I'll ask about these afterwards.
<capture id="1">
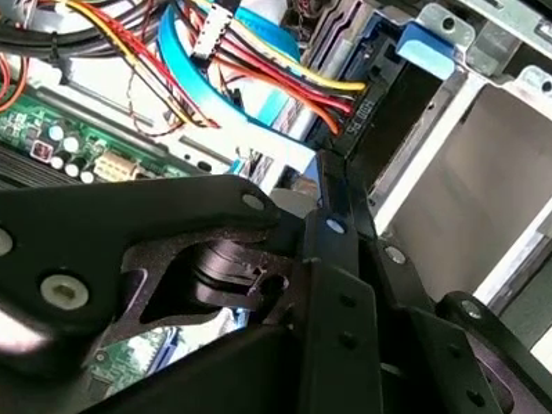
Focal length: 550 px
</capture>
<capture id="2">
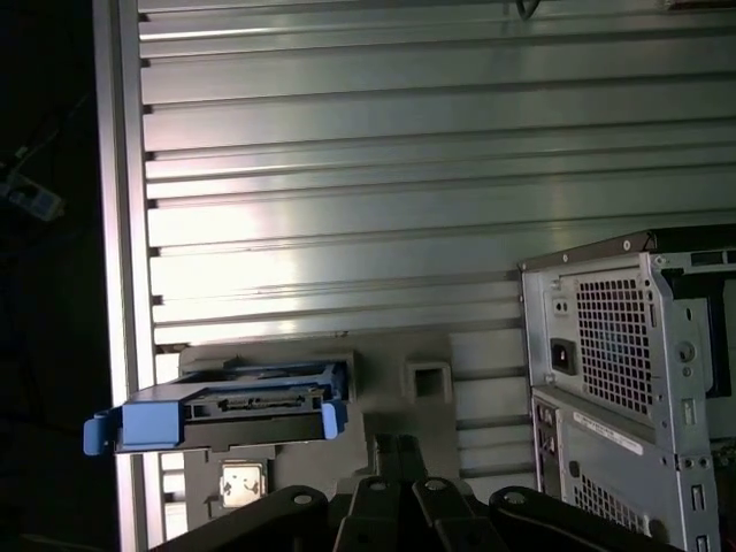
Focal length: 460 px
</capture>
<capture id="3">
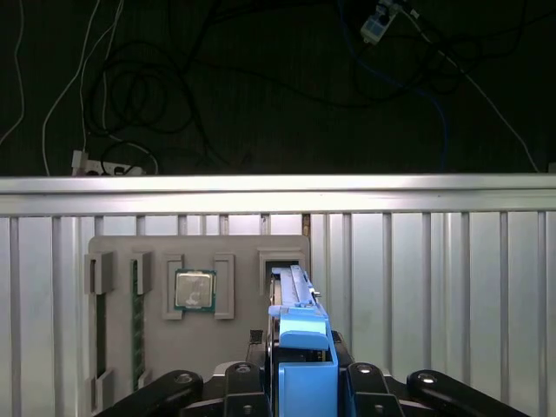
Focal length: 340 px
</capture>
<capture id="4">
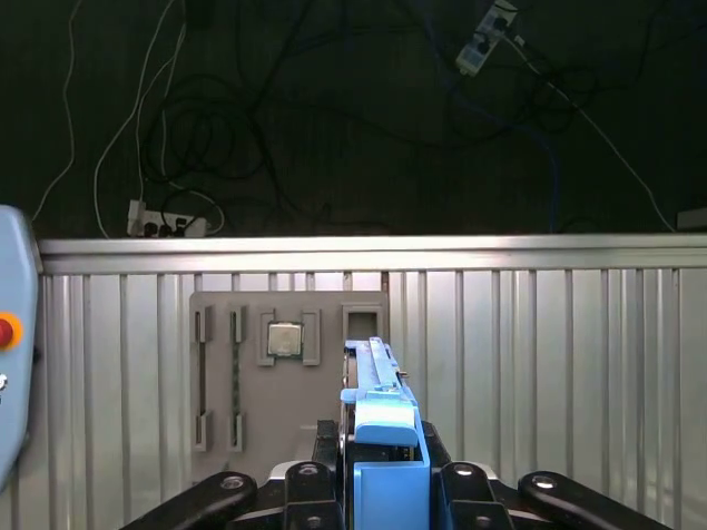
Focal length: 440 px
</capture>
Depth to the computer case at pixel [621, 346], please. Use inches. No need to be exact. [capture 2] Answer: Close to 10 in.
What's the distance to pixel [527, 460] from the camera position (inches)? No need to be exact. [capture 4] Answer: Looks like 19 in.
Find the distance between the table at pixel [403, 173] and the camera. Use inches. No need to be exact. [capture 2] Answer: That's 15 in.
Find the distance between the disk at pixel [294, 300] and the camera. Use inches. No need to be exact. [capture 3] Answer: Close to 7 in.
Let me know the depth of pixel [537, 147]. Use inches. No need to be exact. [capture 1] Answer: Roughly 9 in from the viewpoint.
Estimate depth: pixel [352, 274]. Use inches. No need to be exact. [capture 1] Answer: Around 4 in.
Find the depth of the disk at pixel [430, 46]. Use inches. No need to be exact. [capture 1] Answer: Approximately 6 in.
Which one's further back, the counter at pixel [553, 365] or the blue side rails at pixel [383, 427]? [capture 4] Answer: The counter, it's more distant.
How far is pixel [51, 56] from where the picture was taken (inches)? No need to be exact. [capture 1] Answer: About 10 in from the camera.
